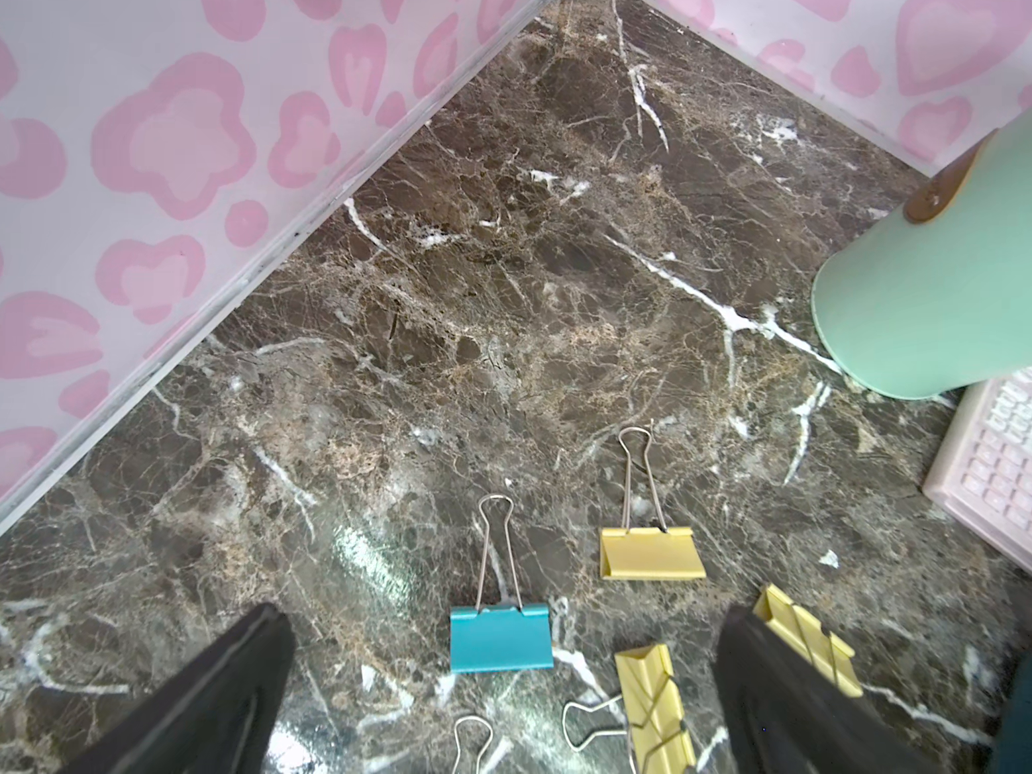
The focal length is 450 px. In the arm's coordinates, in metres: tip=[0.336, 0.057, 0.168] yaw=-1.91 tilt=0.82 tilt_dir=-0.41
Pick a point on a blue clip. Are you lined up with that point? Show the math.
Blue clip: pixel (498, 634)
Spot straight below the gripper: (478, 581)
Gap right in the image ≈ 0.010 m
Gap up in the image ≈ -0.023 m
Image right, in the arm's axes = (cos(yaw), sin(yaw)) = (cos(-1.91), sin(-1.91)) = (-0.333, -0.943)
Image up, in the arm's axes = (-sin(yaw), cos(yaw)) = (0.943, -0.333)
Move = gap right × image right + gap up × image up = 0.010 × (-0.333, -0.943) + (-0.023) × (0.943, -0.333) = (-0.025, -0.002) m
New position = tip + move = (0.336, 0.057) + (-0.025, -0.002) = (0.311, 0.055) m
Length of the move = √((-0.025)² + (-0.002)²) = 0.025 m
Lined up (within 0.02 m)? 0.025 ≥ 0.02, so no
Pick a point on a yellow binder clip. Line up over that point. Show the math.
Yellow binder clip: pixel (644, 554)
Spot straight below the gripper: (478, 581)
Gap right in the image ≈ 0.088 m
Gap up in the image ≈ 0.012 m
Image right, in the arm's axes = (cos(yaw), sin(yaw)) = (cos(-1.91), sin(-1.91)) = (-0.333, -0.943)
Image up, in the arm's axes = (-sin(yaw), cos(yaw)) = (0.943, -0.333)
Move = gap right × image right + gap up × image up = 0.088 × (-0.333, -0.943) + 0.012 × (0.943, -0.333) = (-0.018, -0.087) m
New position = tip + move = (0.336, 0.057) + (-0.018, -0.087) = (0.318, -0.030) m
Length of the move = √((-0.018)² + (-0.087)²) = 0.089 m
Lined up to begin with (within 0.02 m)? 0.089 ≥ 0.02, so no
